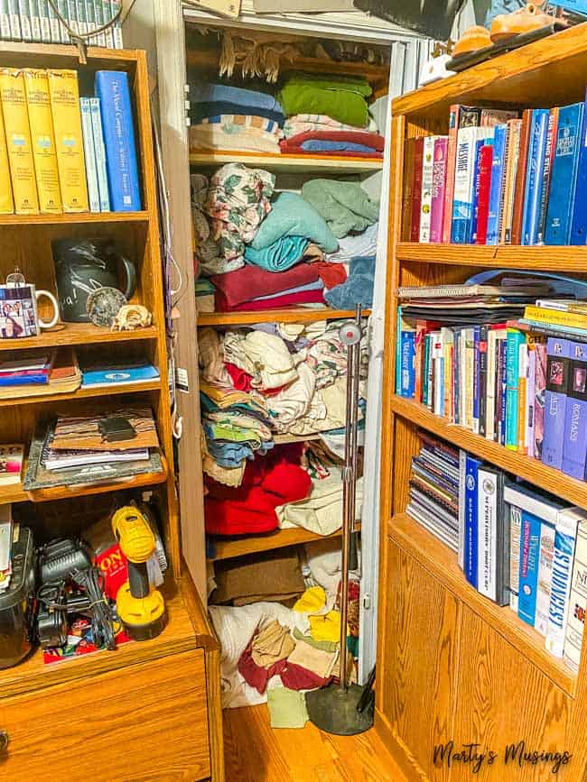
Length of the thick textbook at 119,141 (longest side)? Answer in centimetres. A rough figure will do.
27cm
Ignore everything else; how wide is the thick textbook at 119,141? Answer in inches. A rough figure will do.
2in
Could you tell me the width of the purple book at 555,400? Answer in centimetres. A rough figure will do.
4cm
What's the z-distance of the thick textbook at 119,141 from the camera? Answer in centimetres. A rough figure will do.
174cm
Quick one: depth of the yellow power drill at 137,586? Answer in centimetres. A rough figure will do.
180cm
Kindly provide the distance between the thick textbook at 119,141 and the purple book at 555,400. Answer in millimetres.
928mm
